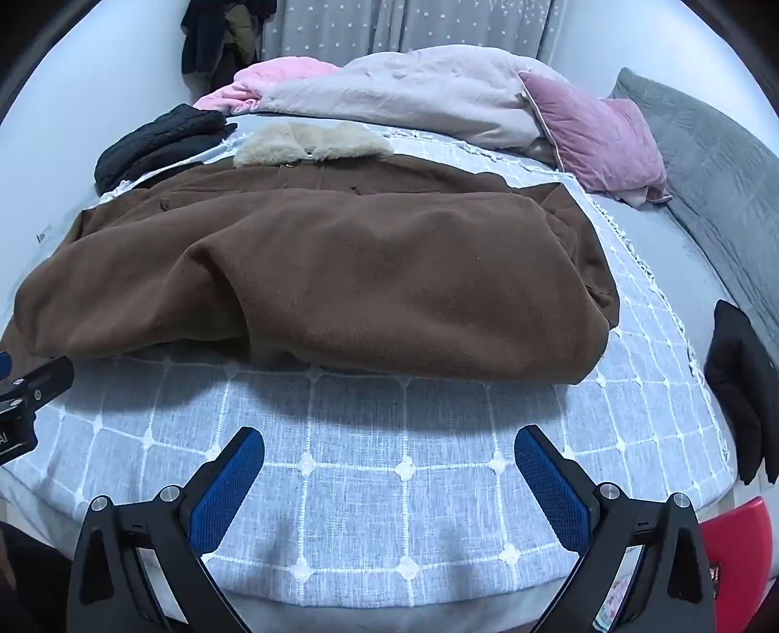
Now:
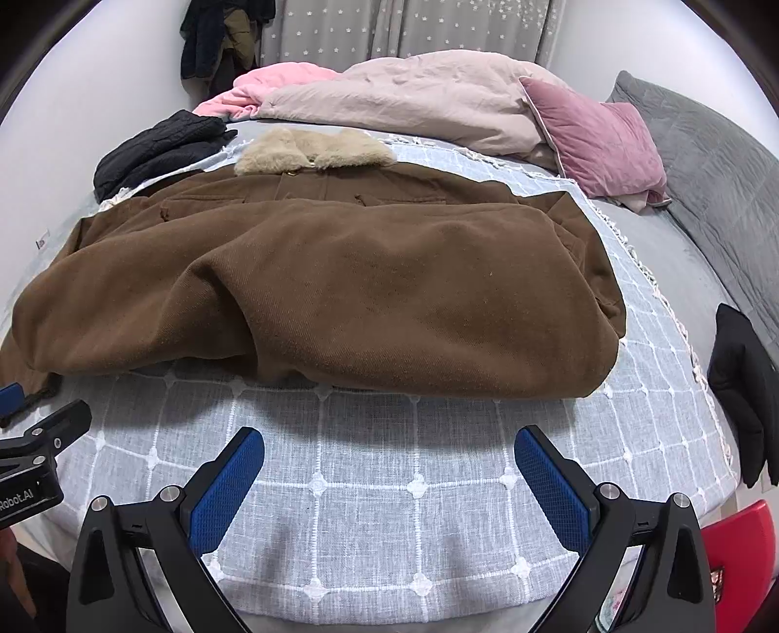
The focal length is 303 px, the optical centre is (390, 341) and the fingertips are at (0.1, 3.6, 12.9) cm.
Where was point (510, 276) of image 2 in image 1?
[497, 260]
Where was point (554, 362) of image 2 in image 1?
[541, 344]
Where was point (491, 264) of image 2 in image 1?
[478, 249]
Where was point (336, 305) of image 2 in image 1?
[324, 287]
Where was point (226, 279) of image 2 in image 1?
[221, 262]
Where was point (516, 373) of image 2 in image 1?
[501, 355]
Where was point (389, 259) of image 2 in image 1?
[377, 244]
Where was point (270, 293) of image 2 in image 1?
[262, 275]
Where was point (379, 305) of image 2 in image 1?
[366, 287]
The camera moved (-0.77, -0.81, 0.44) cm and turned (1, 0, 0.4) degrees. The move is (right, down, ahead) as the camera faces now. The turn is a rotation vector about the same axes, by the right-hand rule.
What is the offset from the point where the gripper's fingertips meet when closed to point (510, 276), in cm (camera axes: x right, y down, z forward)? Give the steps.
Same point in image 1: (497, 260)
Lens distortion: too large to triangulate
Estimated depth ≈ 17.9 cm
Right of the camera ≈ 7.6 cm
Down from the camera ≈ -4.2 cm
Offset = (right, down, depth) - fingertips = (7.6, -4.2, 17.9) - (0.1, 3.6, 12.9) = (7.5, -7.8, 5.0) cm
Between the fingers? no
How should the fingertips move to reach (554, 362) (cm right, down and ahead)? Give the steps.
Same point in image 1: (541, 344)
Lens distortion: too large to triangulate
Estimated depth ≈ 18.7 cm
Right of the camera ≈ 11.3 cm
Down from the camera ≈ 1.4 cm
Offset = (right, down, depth) - fingertips = (11.3, 1.4, 18.7) - (0.1, 3.6, 12.9) = (11.2, -2.2, 5.8) cm
Between the fingers? no
